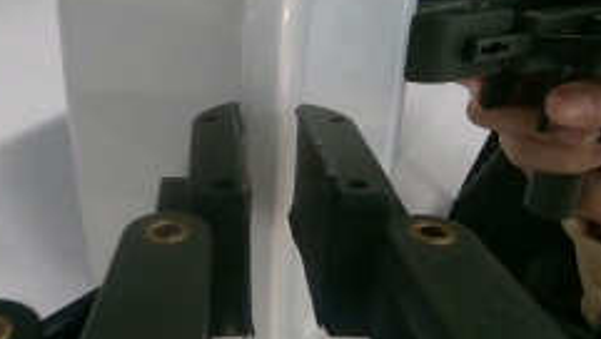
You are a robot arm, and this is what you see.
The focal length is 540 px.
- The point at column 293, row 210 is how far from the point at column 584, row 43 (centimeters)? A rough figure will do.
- About 14 centimeters.
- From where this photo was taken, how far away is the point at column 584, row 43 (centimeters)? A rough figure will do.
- About 20 centimeters.
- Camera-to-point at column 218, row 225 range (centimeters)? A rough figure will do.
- About 8 centimeters.
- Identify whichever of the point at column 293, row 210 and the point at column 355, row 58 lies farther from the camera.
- The point at column 355, row 58.
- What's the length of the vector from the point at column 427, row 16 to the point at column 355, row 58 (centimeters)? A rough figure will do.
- About 3 centimeters.
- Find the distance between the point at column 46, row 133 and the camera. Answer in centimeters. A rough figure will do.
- About 19 centimeters.
